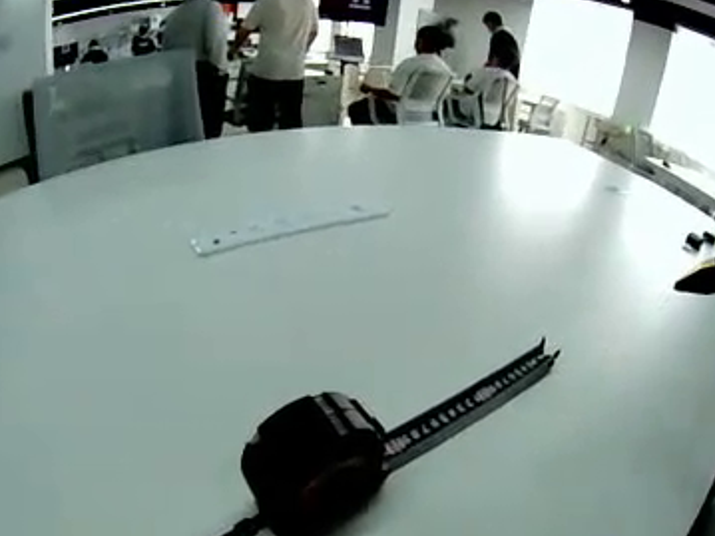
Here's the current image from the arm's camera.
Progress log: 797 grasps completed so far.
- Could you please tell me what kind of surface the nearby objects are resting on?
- A white tabletop
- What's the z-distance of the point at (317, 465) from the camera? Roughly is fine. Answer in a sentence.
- Seen from the camera, the point at (317, 465) lies at a depth of 20 centimeters.
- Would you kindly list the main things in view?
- Tape measure, flat white strip, table, chairs, people
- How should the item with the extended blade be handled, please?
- Grip the body and retract the blade slowly
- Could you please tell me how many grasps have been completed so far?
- 797 grasps
